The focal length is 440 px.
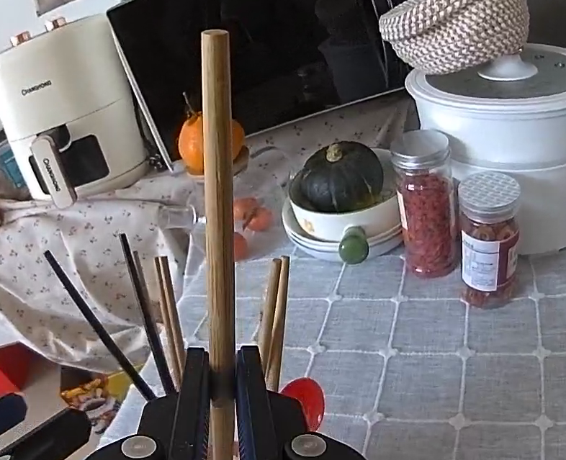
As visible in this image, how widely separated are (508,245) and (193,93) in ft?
1.410

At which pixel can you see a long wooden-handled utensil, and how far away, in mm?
[218,209], 109 mm

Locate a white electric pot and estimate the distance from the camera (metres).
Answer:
(510, 145), 0.358 metres

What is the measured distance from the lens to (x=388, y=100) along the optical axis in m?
0.640

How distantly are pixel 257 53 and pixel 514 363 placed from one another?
476 millimetres

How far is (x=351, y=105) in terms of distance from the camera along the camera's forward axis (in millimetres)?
627

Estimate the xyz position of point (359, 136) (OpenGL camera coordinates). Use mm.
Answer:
(117, 140, -653)

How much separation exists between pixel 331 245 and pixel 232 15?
0.319 metres

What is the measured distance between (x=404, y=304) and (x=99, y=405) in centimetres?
59.5

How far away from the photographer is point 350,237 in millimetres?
438

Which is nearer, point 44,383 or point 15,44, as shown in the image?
point 15,44

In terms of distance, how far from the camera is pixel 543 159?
0.353 metres

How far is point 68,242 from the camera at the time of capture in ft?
2.112

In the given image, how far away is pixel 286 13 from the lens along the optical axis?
0.539 m

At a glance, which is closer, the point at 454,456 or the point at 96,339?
the point at 454,456

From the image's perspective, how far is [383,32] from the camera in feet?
1.440

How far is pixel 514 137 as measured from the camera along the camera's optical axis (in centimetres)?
35.2

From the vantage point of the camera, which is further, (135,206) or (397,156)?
(135,206)

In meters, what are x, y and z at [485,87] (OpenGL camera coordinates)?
(0.204, 0.140, -0.392)
